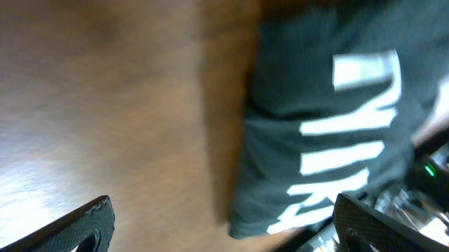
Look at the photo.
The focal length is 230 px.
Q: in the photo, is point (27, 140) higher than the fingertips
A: yes
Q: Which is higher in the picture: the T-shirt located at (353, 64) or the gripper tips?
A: the T-shirt located at (353, 64)
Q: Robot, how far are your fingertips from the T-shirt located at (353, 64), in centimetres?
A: 11.2 cm
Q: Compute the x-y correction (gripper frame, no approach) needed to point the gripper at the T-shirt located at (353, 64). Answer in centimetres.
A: 7.7 cm to the right, 4.6 cm up
